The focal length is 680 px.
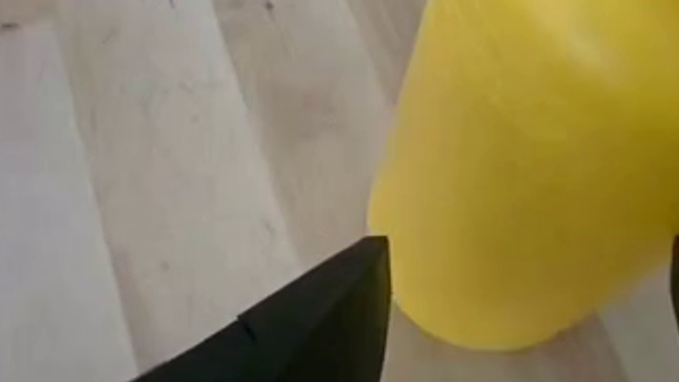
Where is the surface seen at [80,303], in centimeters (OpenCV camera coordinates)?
(-6.5, 2.8, 19.3)

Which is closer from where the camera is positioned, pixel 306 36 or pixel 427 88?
pixel 427 88

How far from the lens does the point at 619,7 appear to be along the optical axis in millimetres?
73

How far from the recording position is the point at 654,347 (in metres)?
0.195

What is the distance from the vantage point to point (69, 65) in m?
0.219

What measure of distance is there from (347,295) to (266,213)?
0.406ft

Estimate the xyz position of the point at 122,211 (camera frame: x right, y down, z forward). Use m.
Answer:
(-0.058, 0.005, 0.203)

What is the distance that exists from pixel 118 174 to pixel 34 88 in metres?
0.037

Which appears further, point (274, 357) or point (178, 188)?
point (178, 188)

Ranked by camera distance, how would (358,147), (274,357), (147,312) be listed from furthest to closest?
(358,147), (147,312), (274,357)

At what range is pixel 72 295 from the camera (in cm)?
19.4

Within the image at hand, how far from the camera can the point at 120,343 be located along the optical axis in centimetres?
19.0

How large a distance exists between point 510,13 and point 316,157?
13.5cm

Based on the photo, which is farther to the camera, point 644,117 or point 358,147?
point 358,147

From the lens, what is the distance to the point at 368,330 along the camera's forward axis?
3.55 inches

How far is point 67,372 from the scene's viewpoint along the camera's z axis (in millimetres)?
186

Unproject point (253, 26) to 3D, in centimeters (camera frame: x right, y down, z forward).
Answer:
(-2.7, -5.5, 23.0)

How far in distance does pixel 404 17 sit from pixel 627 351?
0.133m

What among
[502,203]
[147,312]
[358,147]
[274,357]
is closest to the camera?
[274,357]

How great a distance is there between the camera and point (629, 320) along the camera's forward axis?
0.198m

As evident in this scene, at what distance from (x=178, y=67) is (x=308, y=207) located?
0.061 metres

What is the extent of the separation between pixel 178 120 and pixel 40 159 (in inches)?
1.47

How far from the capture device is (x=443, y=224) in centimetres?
13.5
